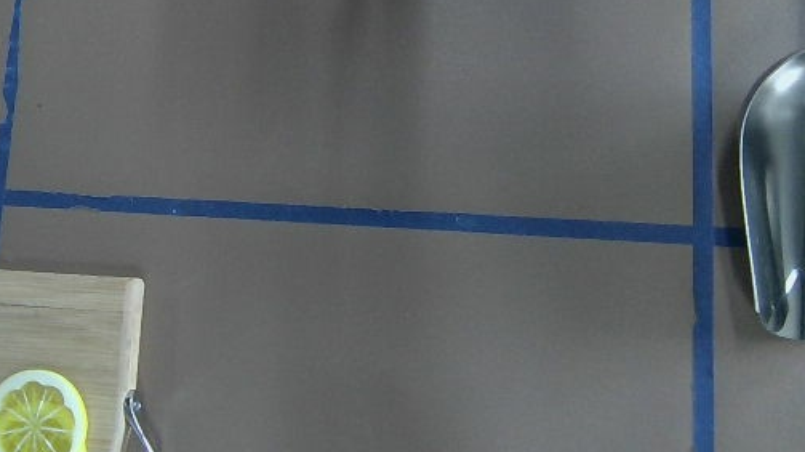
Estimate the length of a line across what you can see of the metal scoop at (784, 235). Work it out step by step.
Real size ≈ 13.7 cm
Opposite edges: (784, 60), (784, 337)
Apparent size = 337 − 60 = 277 px
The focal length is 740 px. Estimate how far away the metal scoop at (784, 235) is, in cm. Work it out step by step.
Depth = focal length × real size / apparent size = 740 × 13.7 / 277 = 36.6 cm
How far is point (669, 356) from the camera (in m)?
0.381
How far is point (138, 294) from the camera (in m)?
0.420
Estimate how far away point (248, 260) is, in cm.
42.1
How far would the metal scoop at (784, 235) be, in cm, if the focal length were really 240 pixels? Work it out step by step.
Depth = focal length × real size / apparent size = 240 × 13.7 / 277 = 11.9 cm
